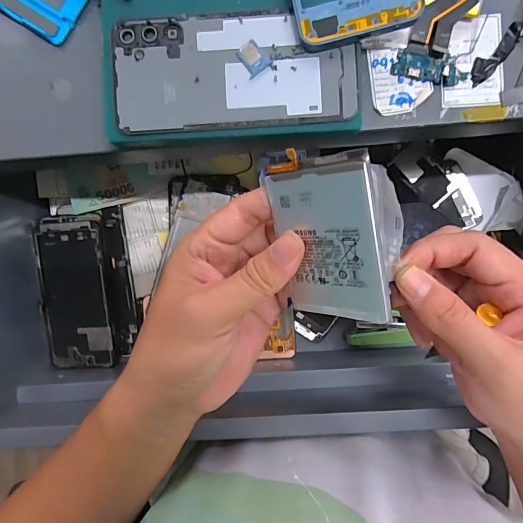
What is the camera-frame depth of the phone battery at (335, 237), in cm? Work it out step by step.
Edge pixels: (357, 149), (356, 321)
Actual size across the view ≈ 8.9 cm
Size in pixels = √((357 - 356)² + (321 - 149)²) = 172 px
Focal length ≈ 390 px
Distance from the camera = focal length · actual size / size in pixels = 390 · 8.9 / 172 = 20.2 cm
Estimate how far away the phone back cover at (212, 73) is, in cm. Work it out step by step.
Edge pixels: (104, 76), (357, 62)
Actual size across the view ≈ 16.1 cm
Size in pixels = √((357 - 104)² + (76 - 62)²) = 253 px
Distance from the camera = focal length · actual size / size in pixels = 390 · 16.1 / 253 = 24.8 cm
